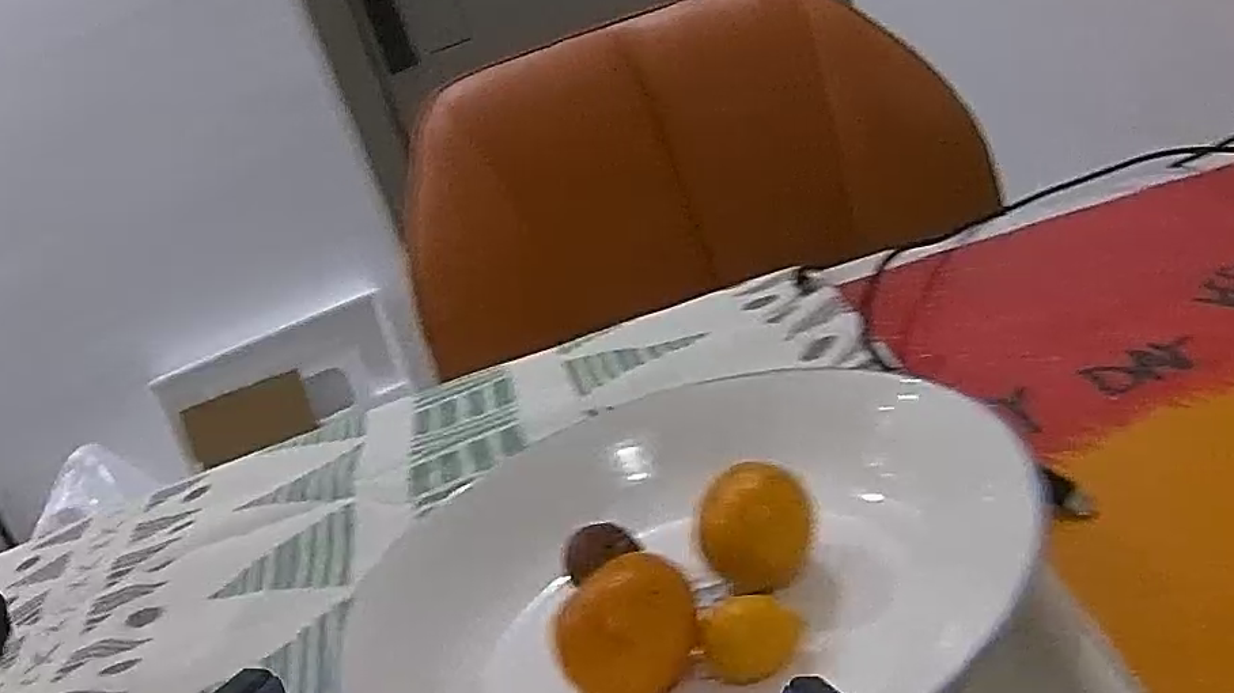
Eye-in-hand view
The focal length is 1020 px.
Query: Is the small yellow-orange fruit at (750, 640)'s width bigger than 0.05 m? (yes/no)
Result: No
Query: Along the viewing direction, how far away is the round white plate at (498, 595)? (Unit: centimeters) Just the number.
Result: 33.2
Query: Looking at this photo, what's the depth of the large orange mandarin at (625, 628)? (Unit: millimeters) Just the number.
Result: 262
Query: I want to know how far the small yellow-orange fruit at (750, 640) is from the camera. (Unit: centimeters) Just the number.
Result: 25.9
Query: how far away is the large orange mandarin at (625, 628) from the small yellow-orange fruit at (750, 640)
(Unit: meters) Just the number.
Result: 0.033
